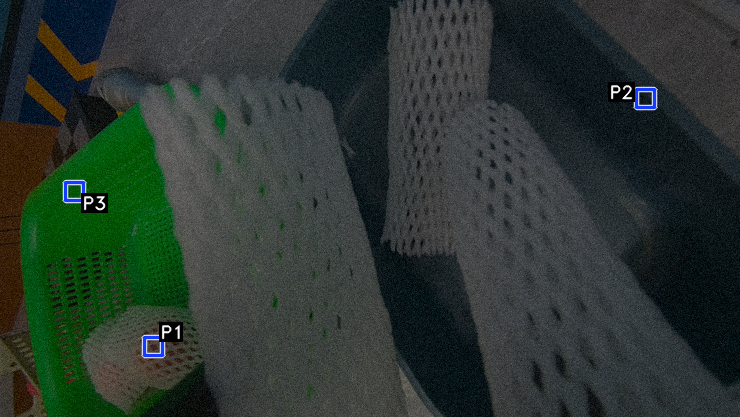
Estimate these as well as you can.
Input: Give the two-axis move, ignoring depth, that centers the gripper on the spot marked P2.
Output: right 10.1 centimeters / up 6.9 centimeters
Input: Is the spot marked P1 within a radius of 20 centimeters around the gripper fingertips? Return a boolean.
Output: false
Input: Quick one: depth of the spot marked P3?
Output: approximately 28.7 centimeters
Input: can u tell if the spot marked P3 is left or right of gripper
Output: left
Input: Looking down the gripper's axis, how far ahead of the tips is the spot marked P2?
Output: approximately 5.2 centimeters
